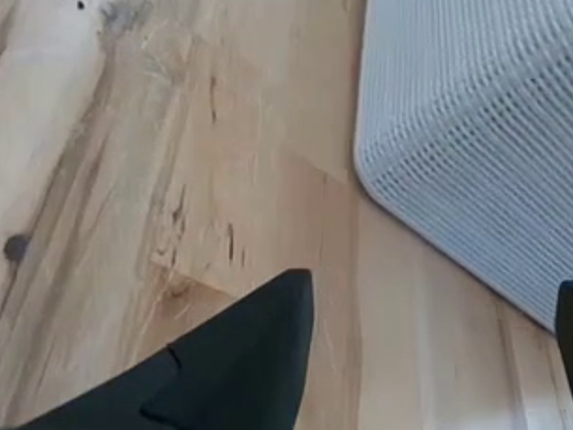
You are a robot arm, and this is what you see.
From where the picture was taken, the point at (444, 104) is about 24.6 centimeters away.
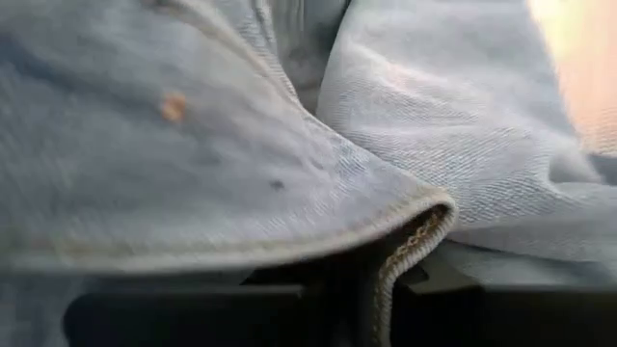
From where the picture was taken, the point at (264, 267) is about 6.8 centimeters away.
